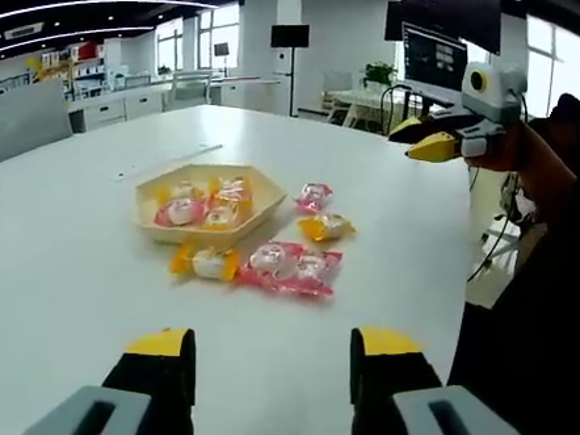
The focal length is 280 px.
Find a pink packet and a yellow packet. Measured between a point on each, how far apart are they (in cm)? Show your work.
Pink packet: pixel (311, 200), depth ≈ 39.0 cm
Yellow packet: pixel (320, 229), depth ≈ 32.0 cm
Offset in the image plane ≈ 3.3 cm
Depth offset = 39.0 - 32.0 = 7.0 cm
Total distance = sqrt(offset in the image plane^2 + depth offset^2) = sqrt(3.3^2 + 7.0^2) = 7.7 cm
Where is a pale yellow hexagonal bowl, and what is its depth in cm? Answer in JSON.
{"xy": [225, 239], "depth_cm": 28.9}
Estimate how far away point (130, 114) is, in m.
2.194
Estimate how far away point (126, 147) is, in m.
0.671
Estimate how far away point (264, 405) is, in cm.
14.9
